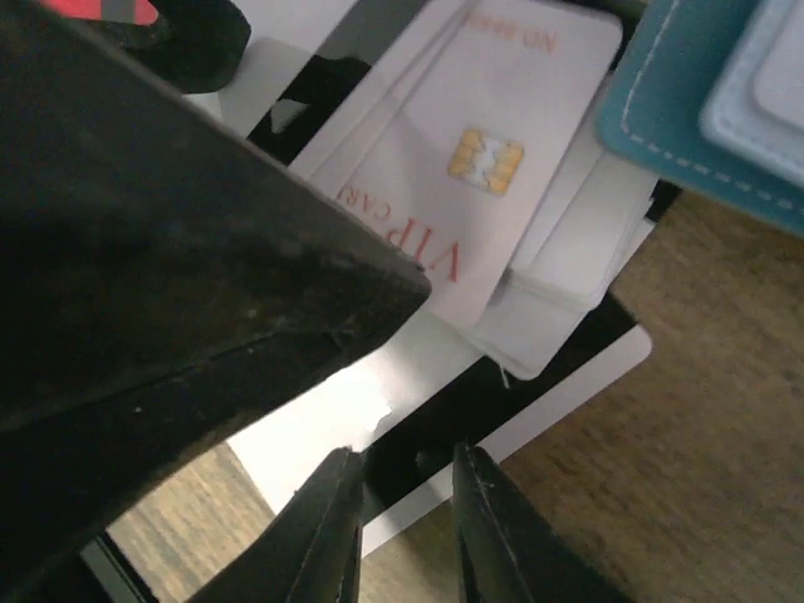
**Question:** Viewed from the camera, which direction does the pale VIP card at 450,185 move if it trades places with the white card at 573,269: right or left?
**Answer:** right

**Question:** Suppose the camera faces due south. Is the white card at 573,269 on the east or west side of the pale VIP card at 450,185?
**Answer:** west

